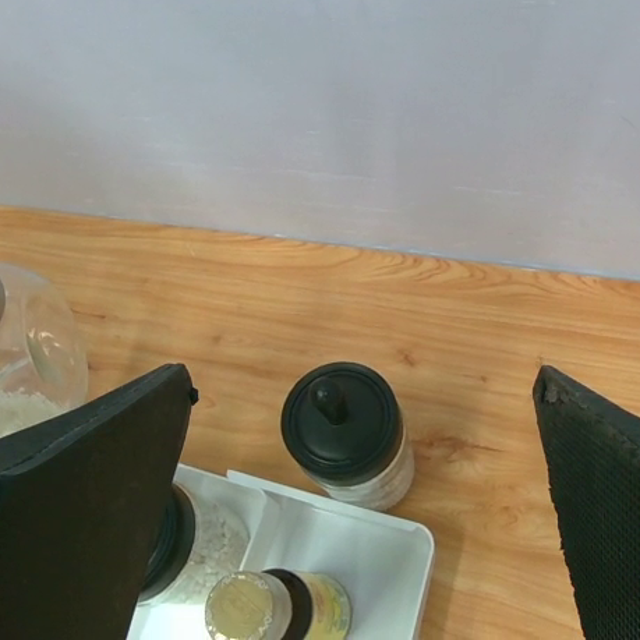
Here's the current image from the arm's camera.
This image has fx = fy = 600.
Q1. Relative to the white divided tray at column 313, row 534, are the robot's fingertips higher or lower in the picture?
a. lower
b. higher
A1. b

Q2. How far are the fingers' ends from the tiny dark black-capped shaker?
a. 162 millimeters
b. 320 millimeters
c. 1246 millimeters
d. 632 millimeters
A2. a

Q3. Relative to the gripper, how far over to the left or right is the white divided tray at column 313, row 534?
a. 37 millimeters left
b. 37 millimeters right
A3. a

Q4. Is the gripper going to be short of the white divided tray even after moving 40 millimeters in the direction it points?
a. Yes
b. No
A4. a

